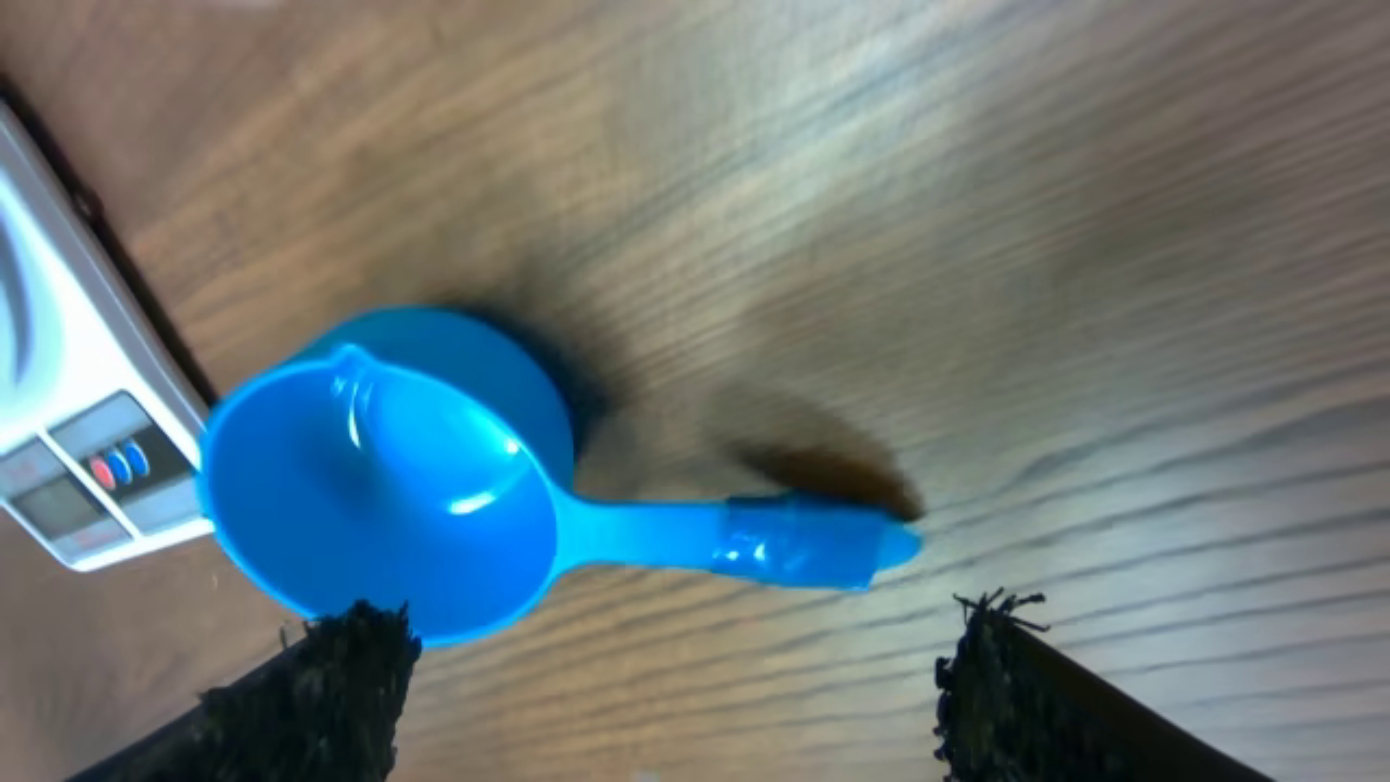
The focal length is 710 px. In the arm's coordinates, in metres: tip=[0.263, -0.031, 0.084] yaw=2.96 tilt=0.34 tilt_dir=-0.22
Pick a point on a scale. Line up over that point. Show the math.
Scale: pixel (103, 409)
Going straight down, the gripper lands at: (817, 382)
Error right in the picture ≈ -0.256 m
Error up in the picture ≈ -0.041 m
Picture right, in the arm's axes = (cos(yaw), sin(yaw)) = (cos(2.96), sin(2.96)) = (-0.984, 0.181)
Picture up, in the arm's axes = (-sin(yaw), cos(yaw)) = (-0.181, -0.984)
Move = error right × picture right + error up × picture up = -0.256 × (-0.984, 0.181) + (-0.041) × (-0.181, -0.984) = (0.259, -0.006) m
New position = tip + move = (0.263, -0.031) + (0.259, -0.006) = (0.522, -0.037) m
Distance to move = √(0.259² + (-0.006)²) = 0.259 m
Lined up to begin with (within 0.02 m)? 0.259 ≥ 0.02, so no
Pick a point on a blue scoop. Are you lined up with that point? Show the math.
Blue scoop: pixel (387, 474)
Going straight down, the gripper lands at: (817, 382)
Error right in the picture ≈ -0.127 m
Error up in the picture ≈ -0.043 m
Picture right, in the arm's axes = (cos(yaw), sin(yaw)) = (cos(2.96), sin(2.96)) = (-0.984, 0.181)
Picture up, in the arm's axes = (-sin(yaw), cos(yaw)) = (-0.181, -0.984)
Move = error right × picture right + error up × picture up = -0.127 × (-0.984, 0.181) + (-0.043) × (-0.181, -0.984) = (0.133, 0.019) m
New position = tip + move = (0.263, -0.031) + (0.133, 0.019) = (0.396, -0.012) m
Distance to move = √(0.133² + 0.019²) = 0.134 m
Lined up (within 0.02 m)? 0.134 ≥ 0.02, so no
